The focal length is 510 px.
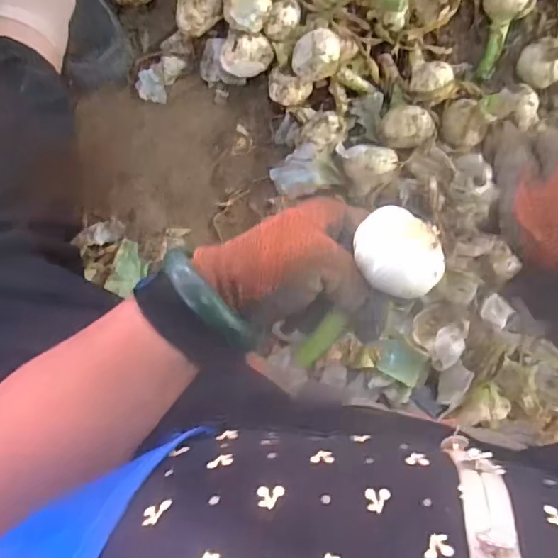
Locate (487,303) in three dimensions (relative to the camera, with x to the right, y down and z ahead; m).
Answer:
(0.215, 0.025, 0.520)

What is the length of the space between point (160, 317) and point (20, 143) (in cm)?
22.1

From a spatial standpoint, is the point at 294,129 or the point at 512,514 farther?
the point at 294,129

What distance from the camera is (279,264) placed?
0.824 ft

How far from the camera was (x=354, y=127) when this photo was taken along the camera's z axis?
561mm

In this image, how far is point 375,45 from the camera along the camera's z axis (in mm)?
557

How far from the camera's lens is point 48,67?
0.442 metres

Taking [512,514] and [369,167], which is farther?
[369,167]

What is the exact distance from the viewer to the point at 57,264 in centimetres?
37.2

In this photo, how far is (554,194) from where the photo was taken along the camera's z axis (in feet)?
0.994

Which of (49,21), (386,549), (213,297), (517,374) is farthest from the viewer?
(517,374)

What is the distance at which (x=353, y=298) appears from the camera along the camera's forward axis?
0.263 m

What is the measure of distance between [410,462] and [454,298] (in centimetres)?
36.0

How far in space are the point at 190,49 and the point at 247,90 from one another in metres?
0.076

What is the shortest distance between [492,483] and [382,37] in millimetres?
481

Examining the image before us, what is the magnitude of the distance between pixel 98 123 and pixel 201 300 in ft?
1.289

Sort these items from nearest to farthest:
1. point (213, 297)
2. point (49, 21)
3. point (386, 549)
point (386, 549) → point (213, 297) → point (49, 21)

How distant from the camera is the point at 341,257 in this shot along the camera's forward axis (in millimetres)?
256

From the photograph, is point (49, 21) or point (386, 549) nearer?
point (386, 549)

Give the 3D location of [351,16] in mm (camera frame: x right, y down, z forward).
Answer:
(74, -270, 517)

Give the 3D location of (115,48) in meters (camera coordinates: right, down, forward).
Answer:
(-0.173, -0.244, 0.536)

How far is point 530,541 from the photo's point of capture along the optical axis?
0.513ft

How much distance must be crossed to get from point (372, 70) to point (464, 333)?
29.5 cm
